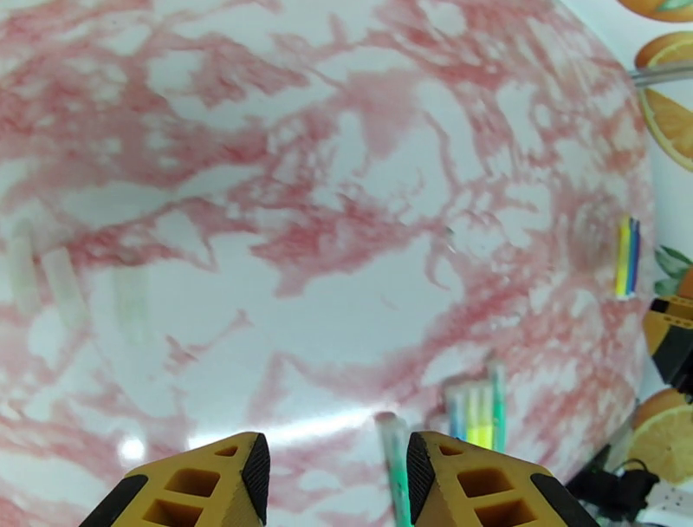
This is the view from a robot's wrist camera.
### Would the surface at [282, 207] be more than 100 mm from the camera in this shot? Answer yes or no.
yes

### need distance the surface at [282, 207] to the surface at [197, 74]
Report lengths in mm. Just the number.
87

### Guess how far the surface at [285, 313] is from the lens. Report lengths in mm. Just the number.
190

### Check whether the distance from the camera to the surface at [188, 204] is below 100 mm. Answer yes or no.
no

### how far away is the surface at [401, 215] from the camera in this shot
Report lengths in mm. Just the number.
218

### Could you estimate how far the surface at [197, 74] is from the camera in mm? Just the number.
160

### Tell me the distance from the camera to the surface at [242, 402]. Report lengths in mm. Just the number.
182

